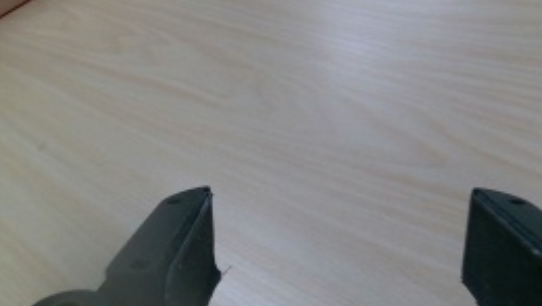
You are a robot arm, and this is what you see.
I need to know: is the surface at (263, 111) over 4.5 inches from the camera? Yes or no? Yes
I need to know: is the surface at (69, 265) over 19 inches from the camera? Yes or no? No
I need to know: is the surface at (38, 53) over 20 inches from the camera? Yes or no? No
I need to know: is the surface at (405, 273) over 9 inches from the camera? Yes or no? No
